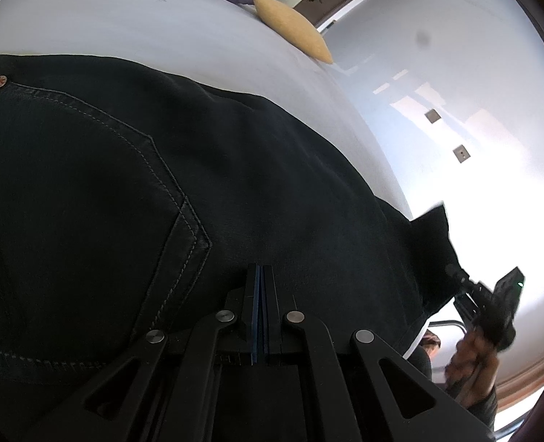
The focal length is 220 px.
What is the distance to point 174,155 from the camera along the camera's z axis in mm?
119

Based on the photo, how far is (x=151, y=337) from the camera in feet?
0.206

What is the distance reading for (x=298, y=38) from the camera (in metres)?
0.654

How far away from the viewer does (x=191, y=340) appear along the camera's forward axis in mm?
61

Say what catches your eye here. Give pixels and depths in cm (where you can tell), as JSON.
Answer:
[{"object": "yellow pillow", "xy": [290, 28], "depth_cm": 61.8}, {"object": "white bed", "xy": [156, 24]}]

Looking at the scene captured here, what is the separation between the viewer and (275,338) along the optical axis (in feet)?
0.230

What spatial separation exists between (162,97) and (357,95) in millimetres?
1952

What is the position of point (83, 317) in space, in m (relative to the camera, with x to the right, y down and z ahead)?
(-0.078, 0.041, 0.062)

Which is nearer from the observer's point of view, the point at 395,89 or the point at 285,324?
the point at 285,324

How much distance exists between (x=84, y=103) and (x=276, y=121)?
15.6cm

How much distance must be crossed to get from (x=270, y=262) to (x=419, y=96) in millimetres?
1794

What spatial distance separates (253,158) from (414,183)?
1.350 meters

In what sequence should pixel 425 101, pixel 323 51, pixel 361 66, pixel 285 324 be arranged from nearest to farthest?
pixel 285 324 → pixel 323 51 → pixel 425 101 → pixel 361 66

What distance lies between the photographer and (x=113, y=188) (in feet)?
0.293

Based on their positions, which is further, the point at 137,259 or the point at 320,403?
the point at 137,259

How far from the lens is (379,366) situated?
0.052m

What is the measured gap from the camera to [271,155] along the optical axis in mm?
161

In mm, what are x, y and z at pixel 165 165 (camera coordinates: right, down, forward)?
(-58, -31, 111)
